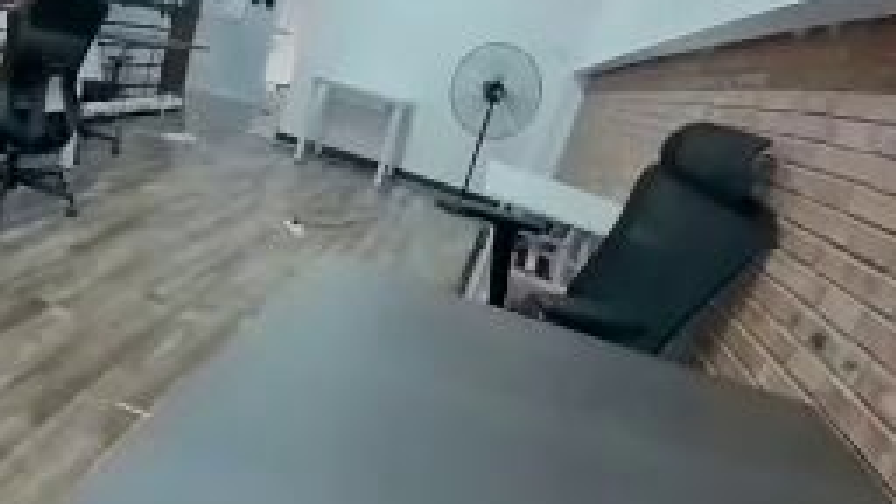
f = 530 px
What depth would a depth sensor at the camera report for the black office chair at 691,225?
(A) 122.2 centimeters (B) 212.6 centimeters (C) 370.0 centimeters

(A) 122.2 centimeters

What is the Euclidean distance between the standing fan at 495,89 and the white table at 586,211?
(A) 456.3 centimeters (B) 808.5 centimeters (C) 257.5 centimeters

(C) 257.5 centimeters

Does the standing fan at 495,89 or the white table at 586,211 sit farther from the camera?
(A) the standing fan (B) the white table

(A) the standing fan

